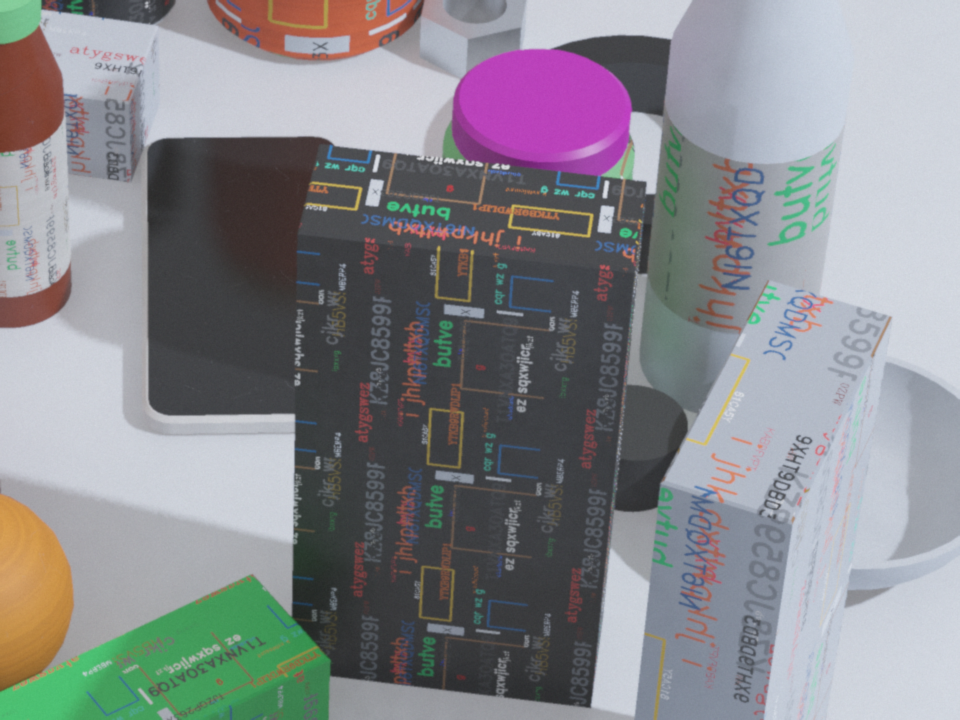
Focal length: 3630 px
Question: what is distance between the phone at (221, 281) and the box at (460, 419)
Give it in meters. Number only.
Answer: 0.23

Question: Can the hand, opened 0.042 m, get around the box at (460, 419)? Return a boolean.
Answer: false

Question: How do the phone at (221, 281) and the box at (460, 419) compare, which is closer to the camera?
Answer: box

